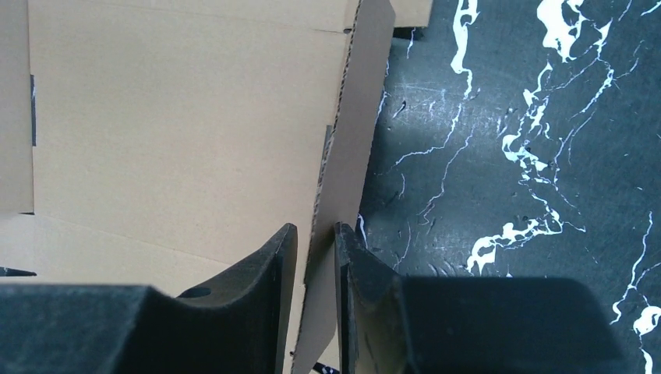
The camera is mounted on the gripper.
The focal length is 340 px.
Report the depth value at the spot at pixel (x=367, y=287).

3.0 in or so.

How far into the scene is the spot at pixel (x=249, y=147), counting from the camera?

That's 9.8 in.

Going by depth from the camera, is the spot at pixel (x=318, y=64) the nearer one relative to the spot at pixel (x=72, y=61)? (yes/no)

yes

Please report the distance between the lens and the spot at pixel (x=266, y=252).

The spot at pixel (x=266, y=252) sits about 4.3 in away.

